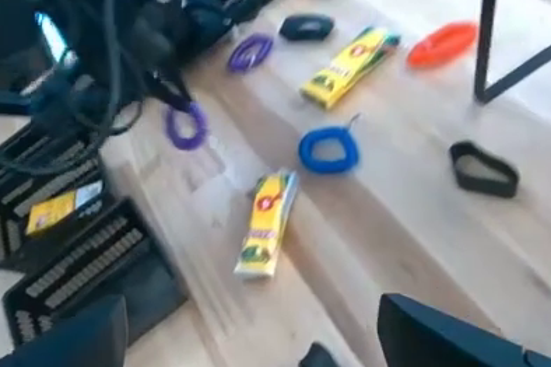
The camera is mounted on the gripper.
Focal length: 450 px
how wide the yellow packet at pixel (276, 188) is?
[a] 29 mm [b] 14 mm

a

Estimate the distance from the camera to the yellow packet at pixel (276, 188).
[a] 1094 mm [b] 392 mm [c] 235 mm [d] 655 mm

b

